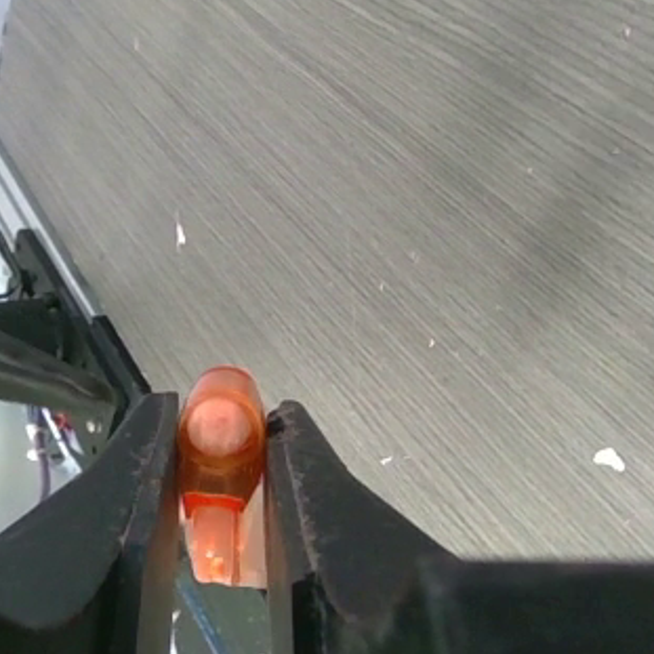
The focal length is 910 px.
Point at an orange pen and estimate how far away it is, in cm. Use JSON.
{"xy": [219, 415], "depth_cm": 13.0}
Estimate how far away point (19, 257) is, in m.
0.694
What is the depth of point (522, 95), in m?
0.304
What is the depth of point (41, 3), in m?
0.658
